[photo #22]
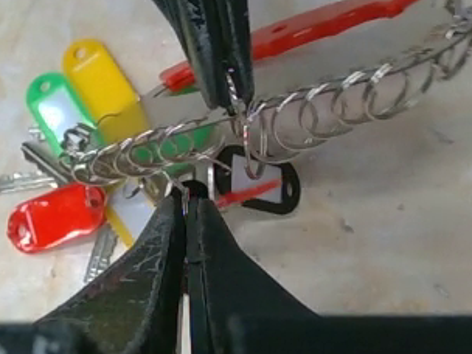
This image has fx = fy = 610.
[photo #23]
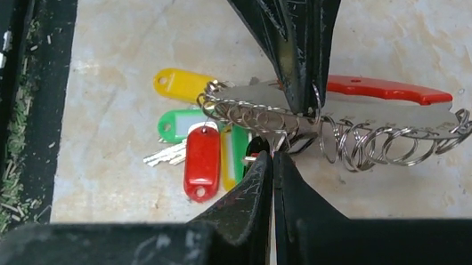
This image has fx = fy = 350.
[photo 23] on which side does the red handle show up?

right

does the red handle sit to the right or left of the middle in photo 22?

right

